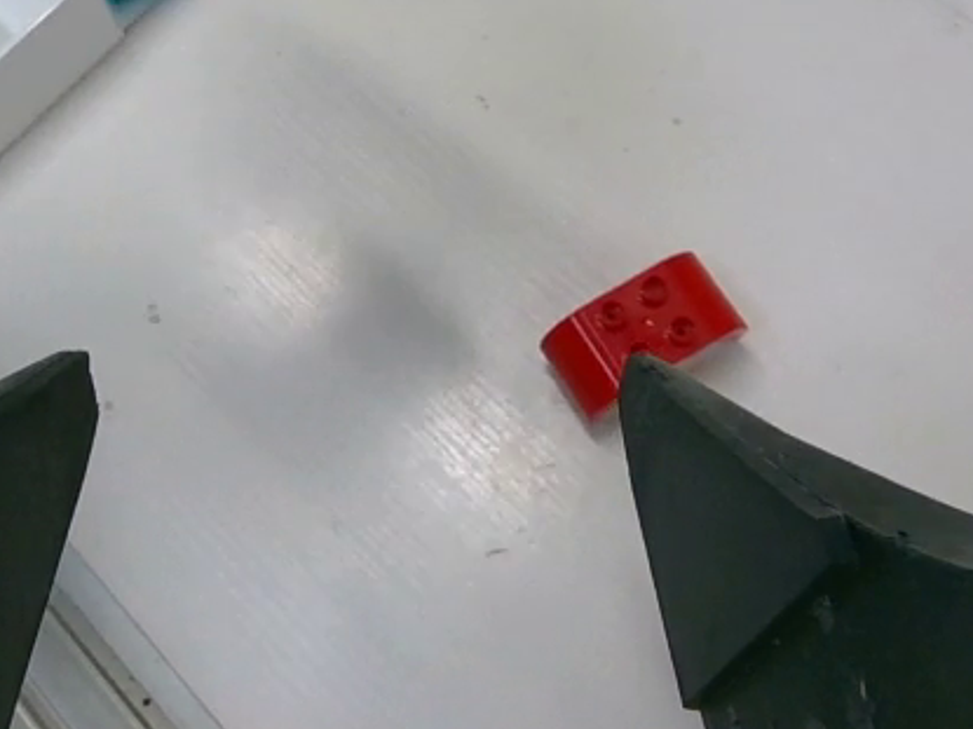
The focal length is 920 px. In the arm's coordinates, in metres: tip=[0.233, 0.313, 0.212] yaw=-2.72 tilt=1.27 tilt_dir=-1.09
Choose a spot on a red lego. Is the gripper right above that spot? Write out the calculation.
Red lego: at (667, 312)
Spot straight below the gripper: (482, 519)
Offset right in the image ≈ 0.067 m
Offset up in the image ≈ 0.060 m
Image right, in the arm's axes = (cos(yaw), sin(yaw)) = (cos(-2.72), sin(-2.72)) = (-0.912, -0.409)
Image up, in the arm's axes = (-sin(yaw), cos(yaw)) = (0.409, -0.912)
Move = offset right · image right + offset up · image up = 0.067 · (-0.912, -0.409) + 0.060 · (0.409, -0.912) = (-0.037, -0.082) m
Goal = tip + move = (0.233, 0.313) + (-0.037, -0.082) = (0.196, 0.231) m
Distance to move = √((-0.037)² + (-0.082)²) = 0.090 m
Lined up (within 0.02 m)? 0.090 ≥ 0.02, so no
